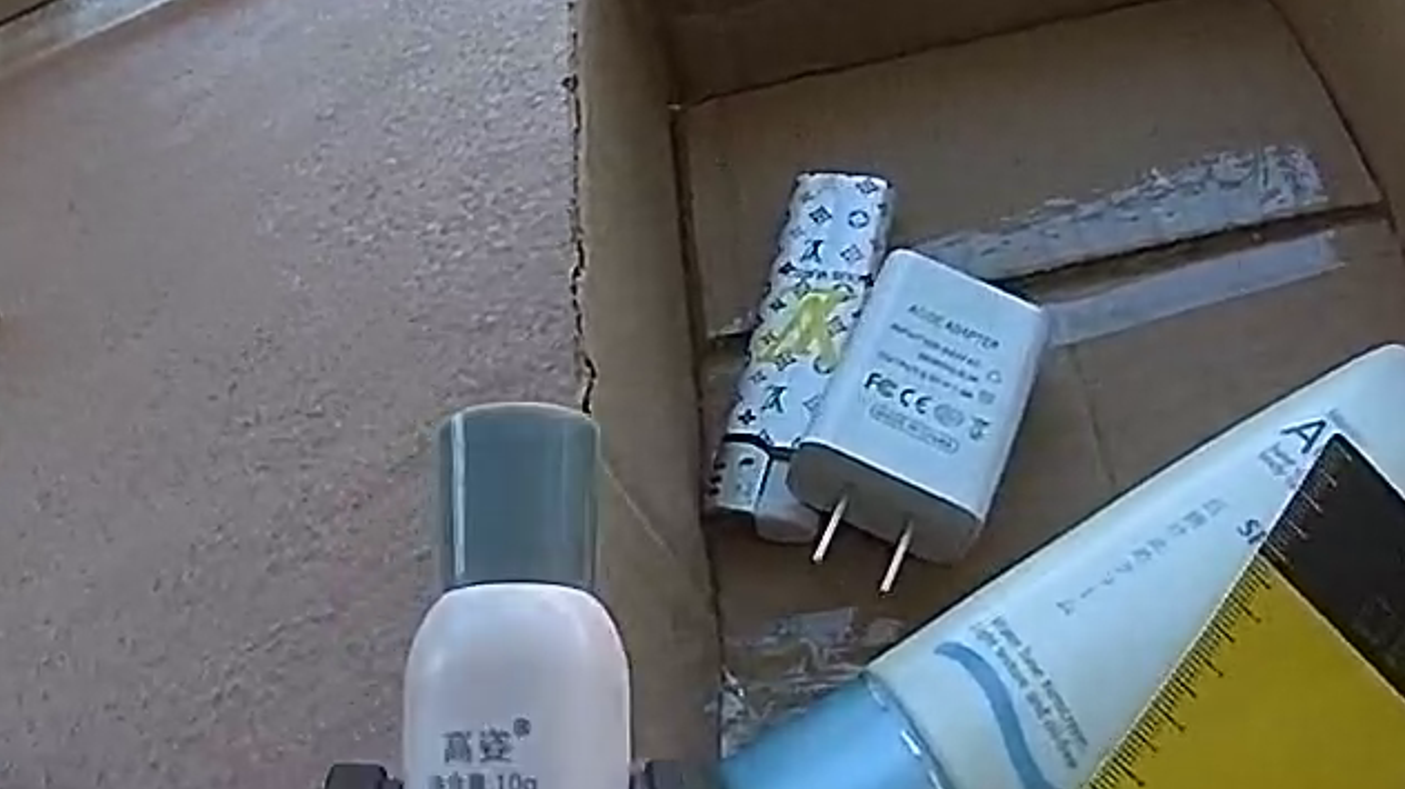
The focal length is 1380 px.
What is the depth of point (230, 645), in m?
0.300
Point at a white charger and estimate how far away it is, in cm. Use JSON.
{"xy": [917, 427], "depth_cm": 23.2}
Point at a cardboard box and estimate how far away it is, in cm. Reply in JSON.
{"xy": [1150, 56], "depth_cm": 28.7}
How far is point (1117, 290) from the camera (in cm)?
26.1
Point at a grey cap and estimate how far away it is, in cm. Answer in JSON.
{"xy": [521, 467], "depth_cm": 12.8}
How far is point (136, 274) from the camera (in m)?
0.389
